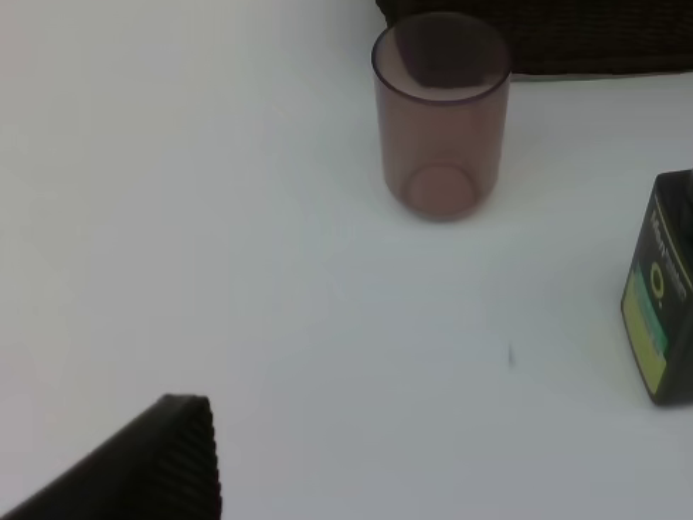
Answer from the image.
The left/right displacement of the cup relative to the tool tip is 11 mm left.
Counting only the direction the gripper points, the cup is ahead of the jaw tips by 285 mm.
